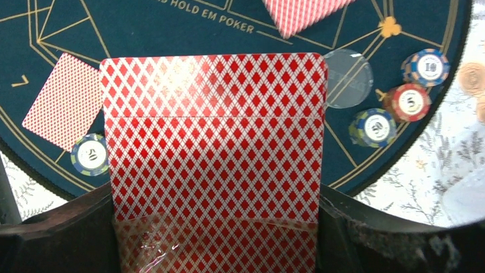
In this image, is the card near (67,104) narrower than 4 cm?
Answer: no
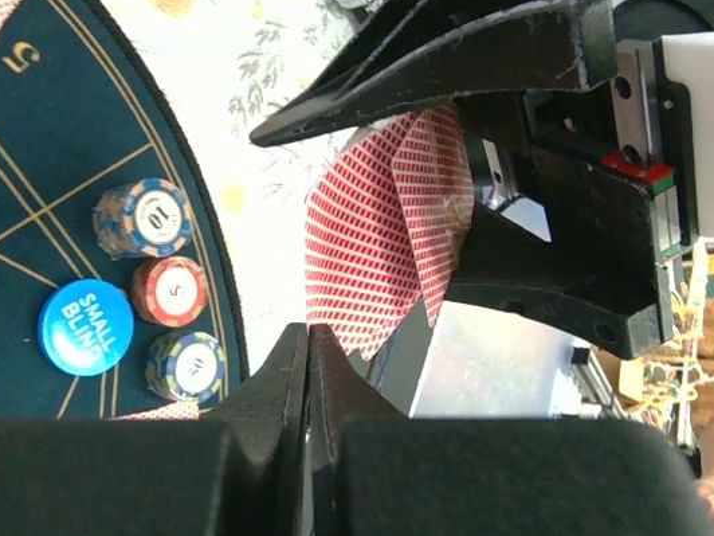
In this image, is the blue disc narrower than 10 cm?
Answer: yes
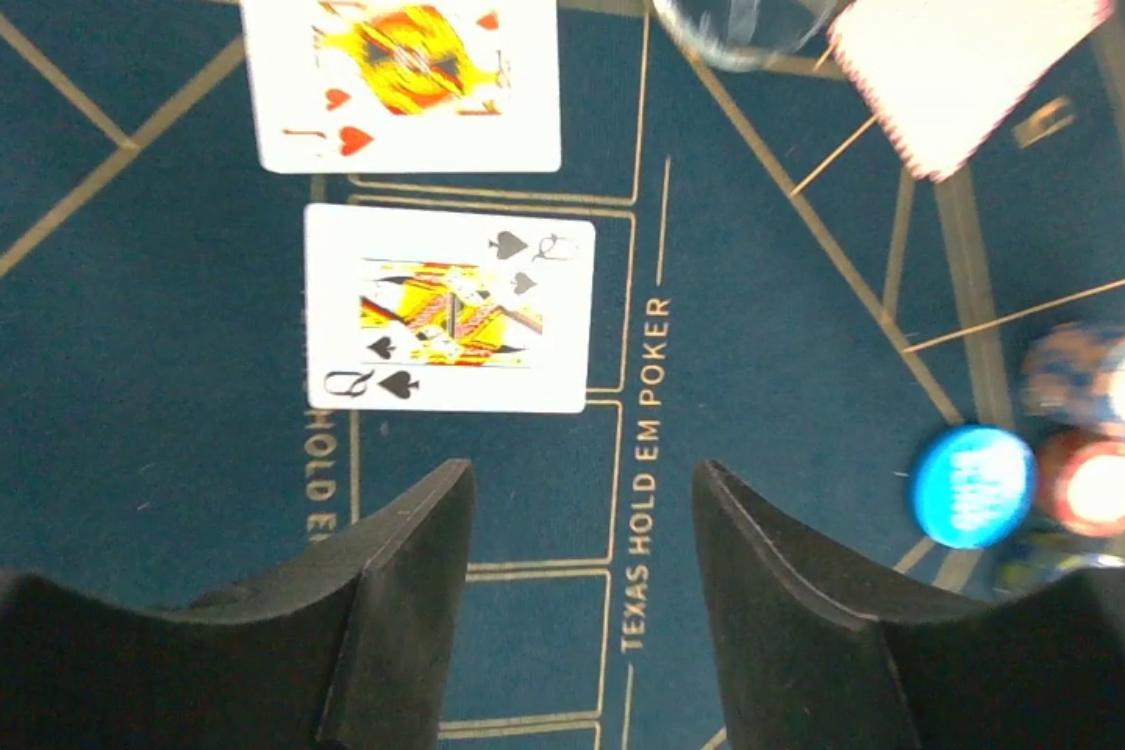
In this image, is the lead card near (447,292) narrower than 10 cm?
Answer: yes
